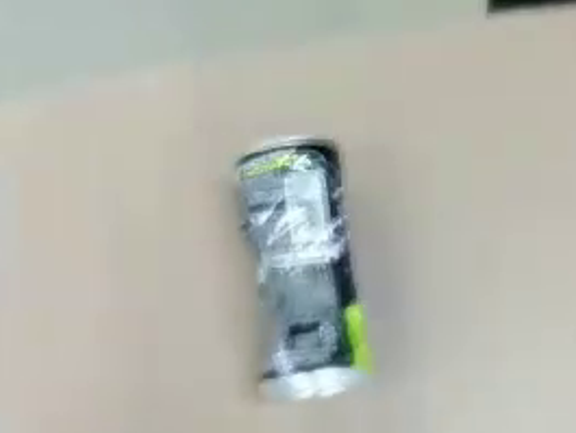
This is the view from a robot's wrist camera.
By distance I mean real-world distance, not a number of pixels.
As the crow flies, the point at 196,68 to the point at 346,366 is 7.7 inches.
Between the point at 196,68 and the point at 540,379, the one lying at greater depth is the point at 196,68.
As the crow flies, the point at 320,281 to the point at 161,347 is 3.8 inches.
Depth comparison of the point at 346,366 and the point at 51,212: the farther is the point at 51,212.
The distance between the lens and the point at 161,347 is 15.4 inches.
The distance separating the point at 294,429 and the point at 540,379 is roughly 4.9 inches.
